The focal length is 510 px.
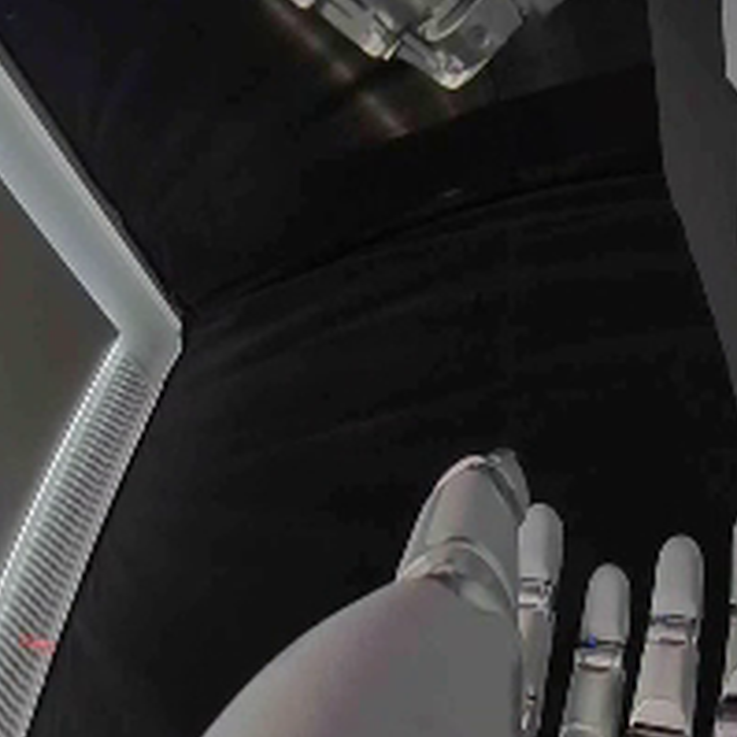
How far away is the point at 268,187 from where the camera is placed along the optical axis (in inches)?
53.09

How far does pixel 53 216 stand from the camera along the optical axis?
4.400ft

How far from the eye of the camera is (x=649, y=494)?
1.852 ft

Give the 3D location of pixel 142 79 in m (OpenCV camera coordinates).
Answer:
(-0.579, -0.642, 1.234)

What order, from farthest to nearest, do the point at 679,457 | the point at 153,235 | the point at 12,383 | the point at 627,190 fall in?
the point at 153,235 > the point at 12,383 > the point at 627,190 > the point at 679,457

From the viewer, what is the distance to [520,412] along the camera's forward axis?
2.452ft

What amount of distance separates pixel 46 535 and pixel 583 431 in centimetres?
130.3

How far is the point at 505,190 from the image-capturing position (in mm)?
1149

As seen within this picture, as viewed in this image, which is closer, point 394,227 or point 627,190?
point 627,190

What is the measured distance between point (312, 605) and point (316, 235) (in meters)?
0.882

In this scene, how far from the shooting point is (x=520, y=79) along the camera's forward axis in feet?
3.301

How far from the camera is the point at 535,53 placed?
96.7cm

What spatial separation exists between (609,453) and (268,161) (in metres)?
1.027

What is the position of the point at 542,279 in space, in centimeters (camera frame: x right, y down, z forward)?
(31.3, -14.2, 90.5)

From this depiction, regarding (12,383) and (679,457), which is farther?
(12,383)

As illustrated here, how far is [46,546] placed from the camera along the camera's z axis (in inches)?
45.74

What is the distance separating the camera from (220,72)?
1184mm

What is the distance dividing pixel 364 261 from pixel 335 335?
0.696 feet

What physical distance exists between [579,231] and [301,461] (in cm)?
64.5

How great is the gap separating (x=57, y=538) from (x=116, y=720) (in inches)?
21.01

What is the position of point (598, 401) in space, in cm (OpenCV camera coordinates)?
(33.0, 2.5, 68.7)

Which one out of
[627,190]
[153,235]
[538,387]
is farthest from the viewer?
[153,235]

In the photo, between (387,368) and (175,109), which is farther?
(175,109)
